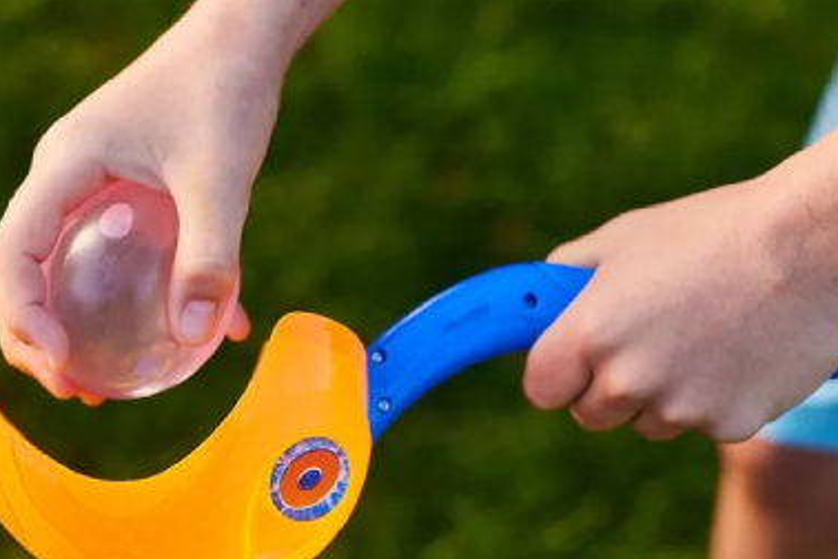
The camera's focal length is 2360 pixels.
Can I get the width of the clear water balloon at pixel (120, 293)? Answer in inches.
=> 2.8 in
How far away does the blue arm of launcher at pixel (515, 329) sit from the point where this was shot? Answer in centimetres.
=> 77.6 cm
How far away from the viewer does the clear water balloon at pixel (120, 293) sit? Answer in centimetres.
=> 77.4 cm
